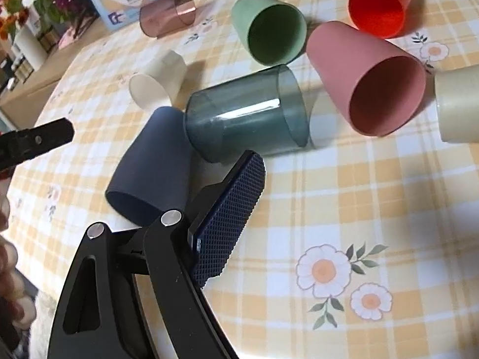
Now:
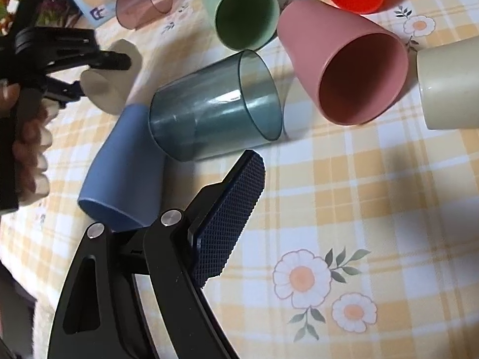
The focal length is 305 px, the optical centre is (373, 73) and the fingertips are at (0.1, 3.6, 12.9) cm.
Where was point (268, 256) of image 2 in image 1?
[292, 250]
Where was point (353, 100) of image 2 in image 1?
[376, 115]
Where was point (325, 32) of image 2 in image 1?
[355, 53]
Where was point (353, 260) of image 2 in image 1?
[371, 254]
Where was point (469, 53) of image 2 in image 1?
out of view
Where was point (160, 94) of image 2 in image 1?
[195, 100]
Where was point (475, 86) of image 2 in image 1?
out of view
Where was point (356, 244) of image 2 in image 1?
[375, 240]
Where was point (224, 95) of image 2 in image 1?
[259, 104]
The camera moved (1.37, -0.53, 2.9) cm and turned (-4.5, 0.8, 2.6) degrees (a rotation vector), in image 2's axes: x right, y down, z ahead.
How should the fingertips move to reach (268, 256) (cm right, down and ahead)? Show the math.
Same point in image 1: (292, 250)
Lens distortion: too large to triangulate
Depth by eye: about 16.2 cm
Right of the camera: about -6.7 cm
Down from the camera: about 11.7 cm
From the fingertips = (right, down, depth) - fingertips = (-6.7, 11.7, 16.2) - (0.1, 3.6, 12.9) = (-6.8, 8.1, 3.3) cm
Is that point where the fingertips would close? no
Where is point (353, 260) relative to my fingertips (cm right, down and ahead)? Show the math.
Same point in image 1: (371, 254)
Lens distortion: large, but it mostly cancels out here
Without the rotation = (371, 254) rotated by (4.5, -0.8, -2.6) degrees = (374, 223)
Parallax in y = 223 - 260 = -37 px
Pixels from centre = 223 - 73 = 150 px
Depth = (focal length * move down - pixels from centre * move ahead) / parallax = (305 * (-0.53) - 150 * 2.9) / (-37) = (-161.65 - 435) / (-37) = -596.65 / (-37) = 16.1 cm
Right of the camera: about -1.2 cm
Down from the camera: about 11.5 cm
From the fingertips = (right, down, depth) - fingertips = (-1.2, 11.5, 16.1) - (0.1, 3.6, 12.9) = (-1.3, 7.9, 3.2) cm
Is that point where the fingertips would close? no
